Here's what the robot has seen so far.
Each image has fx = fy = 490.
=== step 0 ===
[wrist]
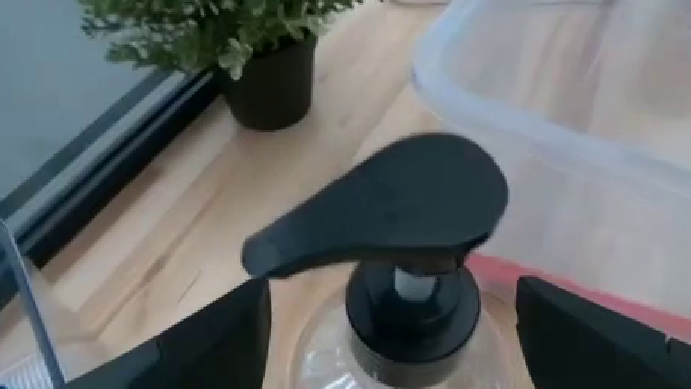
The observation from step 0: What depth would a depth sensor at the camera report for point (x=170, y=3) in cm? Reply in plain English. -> 24.9 cm.
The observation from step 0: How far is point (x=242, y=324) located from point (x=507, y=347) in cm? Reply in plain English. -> ~22.2 cm
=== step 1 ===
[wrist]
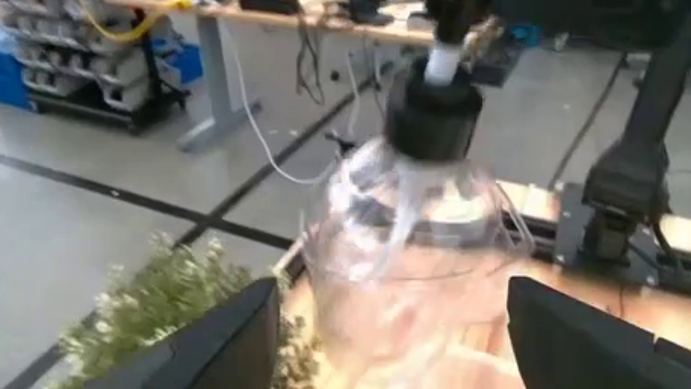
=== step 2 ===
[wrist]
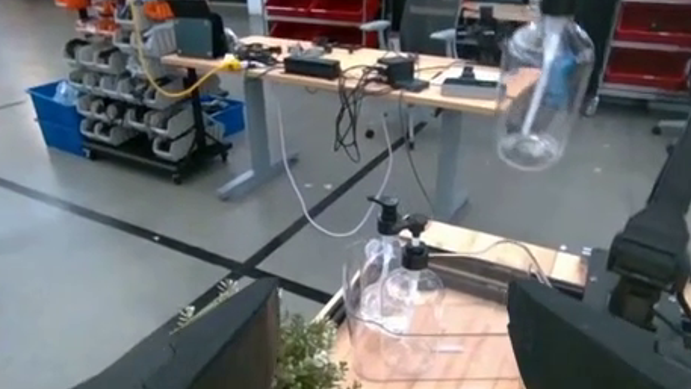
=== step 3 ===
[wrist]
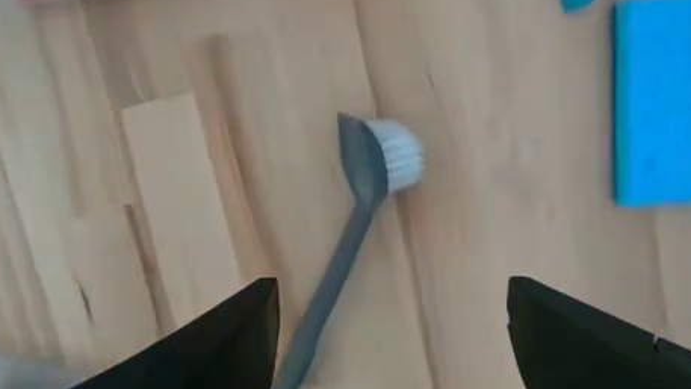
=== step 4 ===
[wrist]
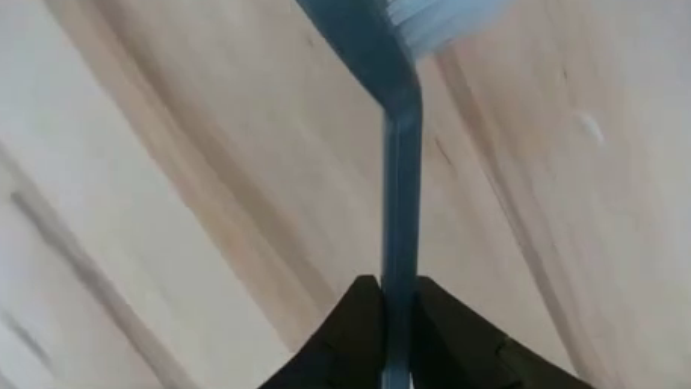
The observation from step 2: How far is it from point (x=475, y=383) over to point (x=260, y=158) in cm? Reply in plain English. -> Just about 261.2 cm.
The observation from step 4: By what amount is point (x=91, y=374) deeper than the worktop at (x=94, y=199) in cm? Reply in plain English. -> Point (x=91, y=374) sits 2.6 cm further back.
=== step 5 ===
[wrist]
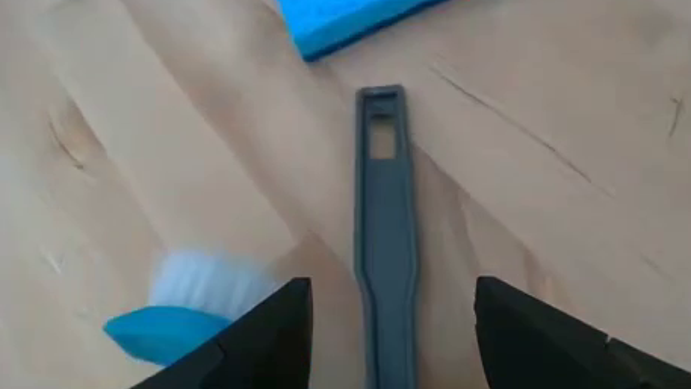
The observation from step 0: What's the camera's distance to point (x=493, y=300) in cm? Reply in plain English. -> 28.7 cm.
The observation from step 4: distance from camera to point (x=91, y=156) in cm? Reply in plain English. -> The depth is 16.3 cm.
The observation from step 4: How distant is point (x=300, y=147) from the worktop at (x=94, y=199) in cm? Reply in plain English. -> I'd say 7.4 cm.
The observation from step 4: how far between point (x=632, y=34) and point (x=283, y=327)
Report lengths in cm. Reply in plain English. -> Roughly 14.9 cm.
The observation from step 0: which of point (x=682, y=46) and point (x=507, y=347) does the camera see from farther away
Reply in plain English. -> Point (x=682, y=46) is the more distant one.
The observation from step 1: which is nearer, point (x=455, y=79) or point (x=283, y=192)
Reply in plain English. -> It's point (x=455, y=79).
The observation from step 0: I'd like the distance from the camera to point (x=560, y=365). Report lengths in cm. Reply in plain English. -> Somewhere near 8.6 cm.
